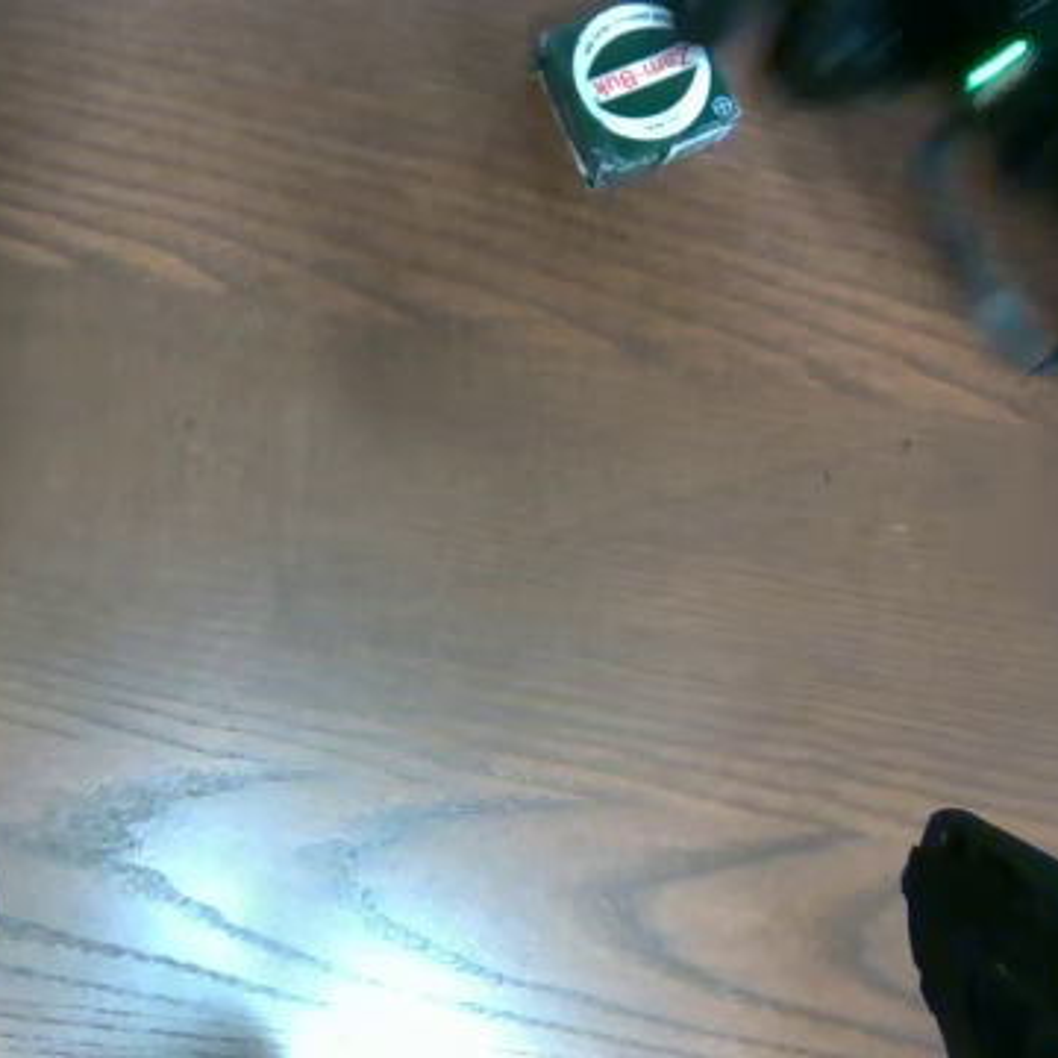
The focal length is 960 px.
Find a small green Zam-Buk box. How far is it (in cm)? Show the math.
Pixel: (630, 83)
Opposite edges: (559, 119), (707, 53)
Apparent size = sqrt((707 - 559)^2 + (119 - 53)^2) = 162 px
Physical size: about 6.4 cm
Distance from the camera = focal length * physical size / apparent size = 960 * 6.4 / 162 = 37.9 cm
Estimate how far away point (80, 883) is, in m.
0.365
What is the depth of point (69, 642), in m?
0.370
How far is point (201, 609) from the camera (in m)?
0.376
